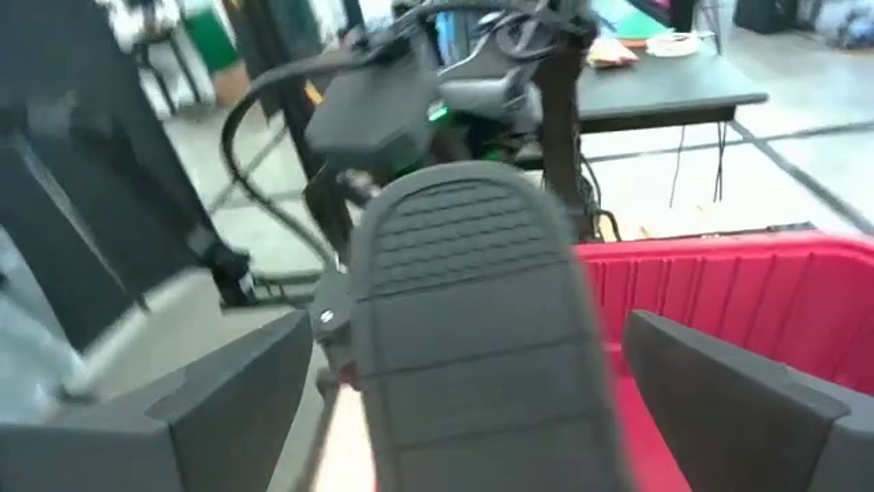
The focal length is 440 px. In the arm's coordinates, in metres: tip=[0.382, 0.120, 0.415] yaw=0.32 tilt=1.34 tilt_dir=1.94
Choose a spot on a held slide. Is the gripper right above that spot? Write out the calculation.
Held slide: at (471, 330)
Where the gripper would land: (475, 321)
Offset right in the image ≈ 0.001 m
Offset up in the image ≈ -0.014 m
Image right, in the arm's axes = (cos(yaw), sin(yaw)) = (cos(0.32), sin(0.32)) = (0.949, 0.315)
Image up, in the arm's axes = (-sin(yaw), cos(yaw)) = (-0.315, 0.949)
Move = offset right × image right + offset up × image up = 0.001 × (0.949, 0.315) + (-0.014) × (-0.315, 0.949) = (0.005, -0.013) m
New position = tip + move = (0.382, 0.120) + (0.005, -0.013) = (0.387, 0.107) m
Distance to move = √(0.005² + (-0.013)²) = 0.014 m
Lined up (within 0.02 m)? 0.014 < 0.02, so yes
